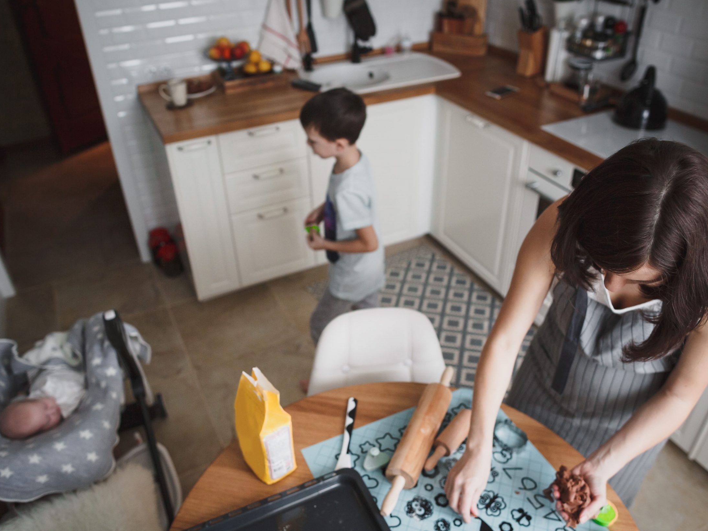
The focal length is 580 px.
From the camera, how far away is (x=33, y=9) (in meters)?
3.85

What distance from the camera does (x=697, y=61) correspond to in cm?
229

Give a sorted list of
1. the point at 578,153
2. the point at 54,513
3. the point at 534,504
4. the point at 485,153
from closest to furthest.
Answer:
the point at 534,504, the point at 54,513, the point at 578,153, the point at 485,153

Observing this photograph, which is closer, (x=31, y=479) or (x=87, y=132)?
(x=31, y=479)

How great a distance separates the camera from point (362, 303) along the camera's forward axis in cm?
209

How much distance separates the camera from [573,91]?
2626mm

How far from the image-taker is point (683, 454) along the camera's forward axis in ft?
6.94

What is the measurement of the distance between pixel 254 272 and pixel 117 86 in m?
1.08

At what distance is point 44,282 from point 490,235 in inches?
92.6

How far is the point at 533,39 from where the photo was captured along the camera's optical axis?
280 centimetres

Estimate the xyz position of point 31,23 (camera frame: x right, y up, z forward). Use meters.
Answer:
(-2.14, 1.61, 3.90)

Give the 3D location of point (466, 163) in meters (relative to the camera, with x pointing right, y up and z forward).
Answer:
(0.54, 0.49, 2.78)

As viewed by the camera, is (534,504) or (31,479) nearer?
(534,504)

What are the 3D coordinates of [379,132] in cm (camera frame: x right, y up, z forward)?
(12, 64, 280)

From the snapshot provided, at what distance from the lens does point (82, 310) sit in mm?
2920

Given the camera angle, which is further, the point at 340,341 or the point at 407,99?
the point at 407,99

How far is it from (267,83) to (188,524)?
218 centimetres

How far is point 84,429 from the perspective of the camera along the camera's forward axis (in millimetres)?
1697

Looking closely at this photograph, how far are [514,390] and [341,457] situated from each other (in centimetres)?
58

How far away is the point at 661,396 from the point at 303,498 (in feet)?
2.45

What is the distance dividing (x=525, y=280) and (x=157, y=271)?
2.46 m

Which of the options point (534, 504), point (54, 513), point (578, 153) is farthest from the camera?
point (578, 153)

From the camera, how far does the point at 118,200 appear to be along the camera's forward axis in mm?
3912
